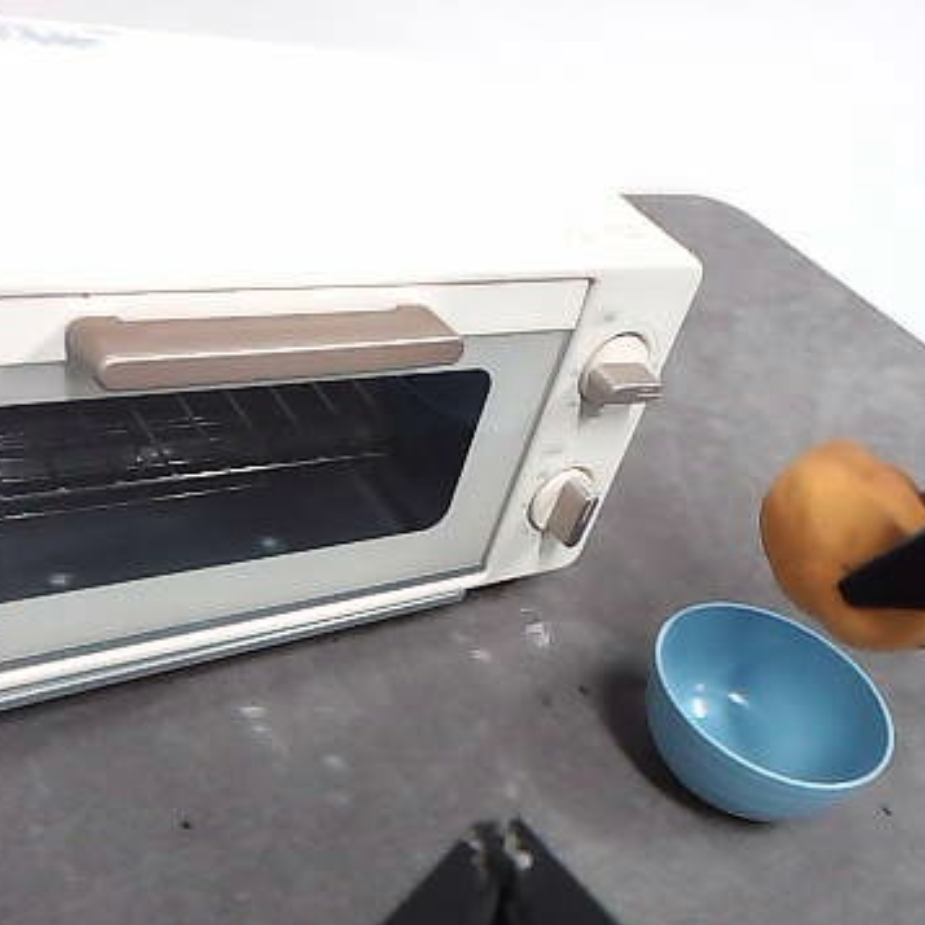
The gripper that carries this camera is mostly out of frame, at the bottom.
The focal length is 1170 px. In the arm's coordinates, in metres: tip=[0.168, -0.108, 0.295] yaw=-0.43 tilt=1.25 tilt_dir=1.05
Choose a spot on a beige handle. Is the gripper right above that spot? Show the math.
Beige handle: at (332, 343)
Going straight down, the gripper lands: below the picture
Gap right in the picture ≈ -0.034 m
Gap up in the picture ≈ 0.292 m
Picture right, in the arm's axes = (cos(yaw), sin(yaw)) = (cos(-0.43), sin(-0.43)) = (0.909, -0.417)
Picture up, in the arm's axes = (-sin(yaw), cos(yaw)) = (0.417, 0.909)
Move = gap right * picture right + gap up * picture up = -0.034 * (0.909, -0.417) + 0.292 * (0.417, 0.909) = (0.091, 0.280) m
New position = tip + move = (0.168, -0.108) + (0.091, 0.280) = (0.259, 0.172) m
Length of the move = sqrt(0.091^2 + 0.280^2) = 0.294 m
Lined up (within 0.02 m)? 0.294 >= 0.02, so no
